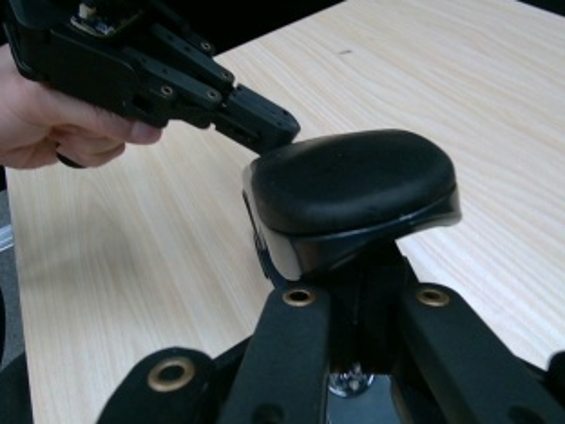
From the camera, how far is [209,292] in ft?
0.917

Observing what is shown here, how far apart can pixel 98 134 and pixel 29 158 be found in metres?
0.048

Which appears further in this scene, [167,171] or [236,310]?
[167,171]

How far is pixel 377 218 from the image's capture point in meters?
0.076

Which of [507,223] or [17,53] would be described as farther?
[507,223]

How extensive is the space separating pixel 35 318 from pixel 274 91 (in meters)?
0.296

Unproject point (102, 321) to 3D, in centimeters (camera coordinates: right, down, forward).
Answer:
(-12.5, 7.6, 28.1)

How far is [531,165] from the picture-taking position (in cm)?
29.6

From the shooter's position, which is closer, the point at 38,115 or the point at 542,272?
the point at 38,115

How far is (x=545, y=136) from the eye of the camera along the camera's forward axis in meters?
0.312

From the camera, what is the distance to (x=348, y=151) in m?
0.090

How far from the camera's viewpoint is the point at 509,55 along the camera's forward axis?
0.389 m

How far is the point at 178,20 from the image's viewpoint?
0.686 ft

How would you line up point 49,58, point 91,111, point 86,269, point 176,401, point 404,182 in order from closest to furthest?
point 176,401, point 404,182, point 49,58, point 91,111, point 86,269

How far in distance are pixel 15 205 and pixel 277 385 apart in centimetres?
41.0

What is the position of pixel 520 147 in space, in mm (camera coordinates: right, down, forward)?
(196, -53, 310)

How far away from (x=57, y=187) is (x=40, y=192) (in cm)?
1.5

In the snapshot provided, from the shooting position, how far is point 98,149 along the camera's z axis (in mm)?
233

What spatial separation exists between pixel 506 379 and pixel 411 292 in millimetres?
24

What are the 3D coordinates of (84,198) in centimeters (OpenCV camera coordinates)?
(-17.9, -1.2, 36.7)

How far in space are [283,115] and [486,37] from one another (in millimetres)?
333

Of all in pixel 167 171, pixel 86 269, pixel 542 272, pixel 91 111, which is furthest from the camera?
pixel 167 171

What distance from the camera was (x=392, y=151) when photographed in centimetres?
8.7
